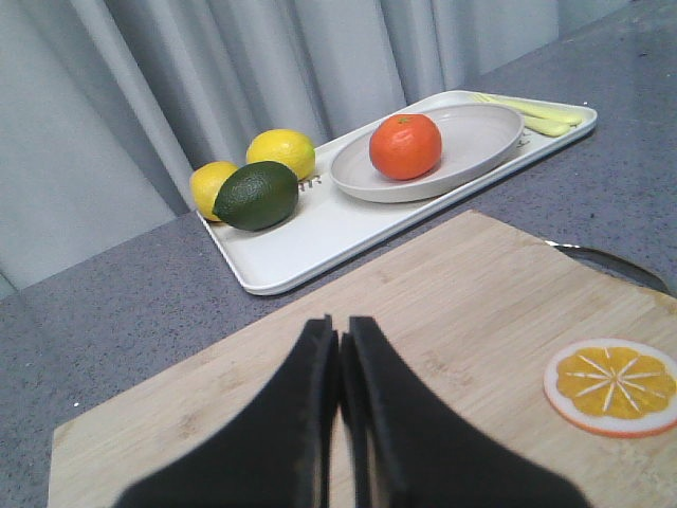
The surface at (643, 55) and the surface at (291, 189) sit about nineteen inches from each other.
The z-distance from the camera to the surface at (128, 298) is nineteen inches.
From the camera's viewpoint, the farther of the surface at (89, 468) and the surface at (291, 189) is the surface at (291, 189).
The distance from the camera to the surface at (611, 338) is ten inches.
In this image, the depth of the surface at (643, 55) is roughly twenty-five inches.
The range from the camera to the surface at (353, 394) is four inches.
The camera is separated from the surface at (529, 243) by fourteen inches.
